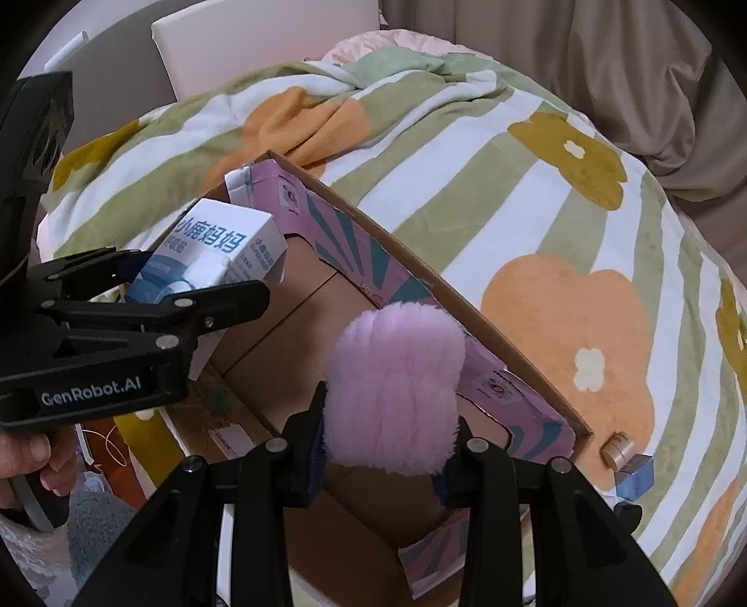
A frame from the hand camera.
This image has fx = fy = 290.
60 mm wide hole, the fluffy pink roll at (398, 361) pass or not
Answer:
yes
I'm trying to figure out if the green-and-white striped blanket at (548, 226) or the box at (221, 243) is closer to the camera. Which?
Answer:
box
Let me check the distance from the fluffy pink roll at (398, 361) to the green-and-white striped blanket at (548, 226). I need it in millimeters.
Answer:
323
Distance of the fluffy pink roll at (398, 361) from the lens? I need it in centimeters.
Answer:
8.0
